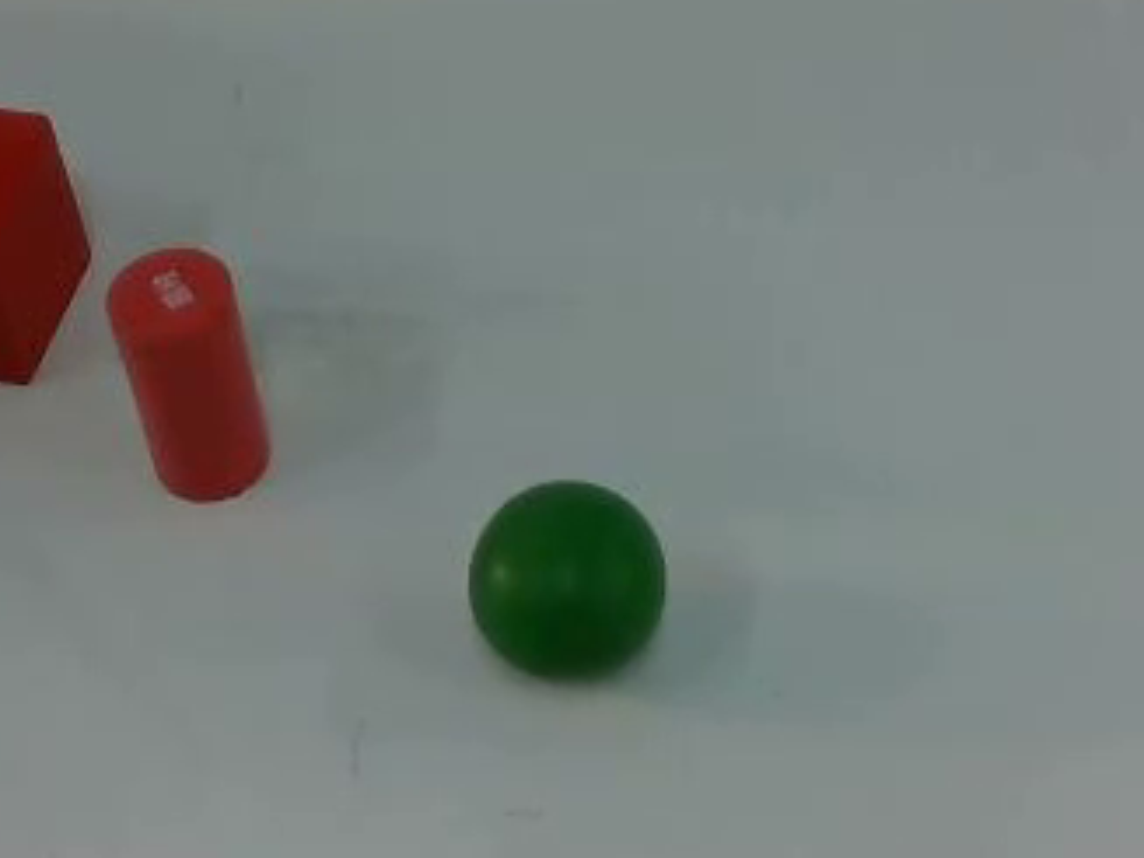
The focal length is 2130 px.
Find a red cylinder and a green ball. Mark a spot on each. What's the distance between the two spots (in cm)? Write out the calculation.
Red cylinder: pixel (173, 309), depth ≈ 47.2 cm
Green ball: pixel (568, 572), depth ≈ 45.2 cm
Gap in the image plane ≈ 10.4 cm
Depth gap = 47.2 - 45.2 = 2.0 cm
Total distance = √(gap in the image plane² + depth gap²) = √(10.4² + 2.0²) = 10.6 cm
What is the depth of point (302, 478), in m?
0.521
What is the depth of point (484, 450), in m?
0.524
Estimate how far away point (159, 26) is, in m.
0.641
